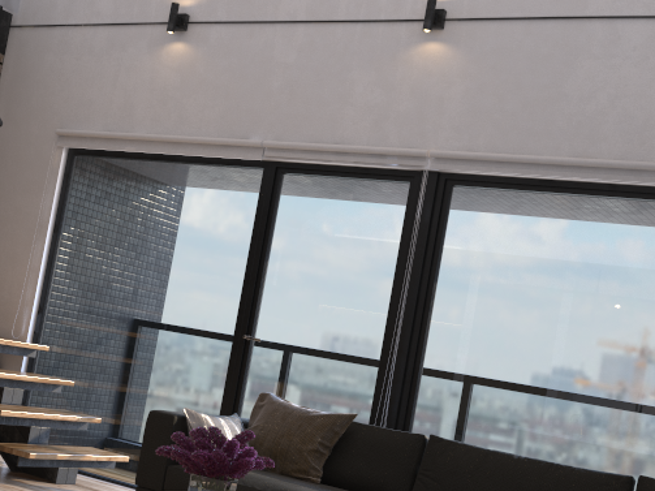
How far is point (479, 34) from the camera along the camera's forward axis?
624cm

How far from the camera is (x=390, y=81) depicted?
21.1 ft

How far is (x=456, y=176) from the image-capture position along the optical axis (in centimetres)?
621

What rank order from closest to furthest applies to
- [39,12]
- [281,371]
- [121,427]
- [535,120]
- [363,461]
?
[363,461], [535,120], [281,371], [121,427], [39,12]

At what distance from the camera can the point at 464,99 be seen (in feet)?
20.4

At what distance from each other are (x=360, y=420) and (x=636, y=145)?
2.00m

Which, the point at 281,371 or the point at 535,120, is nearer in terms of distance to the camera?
the point at 535,120

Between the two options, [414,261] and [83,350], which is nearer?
[414,261]

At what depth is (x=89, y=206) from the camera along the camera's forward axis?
738 centimetres

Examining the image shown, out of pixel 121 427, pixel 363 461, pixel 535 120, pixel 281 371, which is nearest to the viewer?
pixel 363 461

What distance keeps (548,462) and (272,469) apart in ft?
4.24

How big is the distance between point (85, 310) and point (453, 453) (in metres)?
2.88

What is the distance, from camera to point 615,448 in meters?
5.61

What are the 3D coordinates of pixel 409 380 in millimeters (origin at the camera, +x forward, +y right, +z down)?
(6124, 429, 714)

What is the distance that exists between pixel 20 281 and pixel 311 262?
7.01ft

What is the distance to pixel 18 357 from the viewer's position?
7.36 meters

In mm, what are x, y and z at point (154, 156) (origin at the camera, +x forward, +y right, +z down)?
(7179, -1083, -554)

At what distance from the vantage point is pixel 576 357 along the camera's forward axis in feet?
19.0

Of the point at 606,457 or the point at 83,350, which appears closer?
the point at 606,457

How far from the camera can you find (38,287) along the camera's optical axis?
7396mm

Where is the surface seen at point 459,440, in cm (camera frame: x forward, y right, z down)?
(598, 67, 100)

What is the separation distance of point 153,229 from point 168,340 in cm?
71

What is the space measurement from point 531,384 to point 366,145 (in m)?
1.59
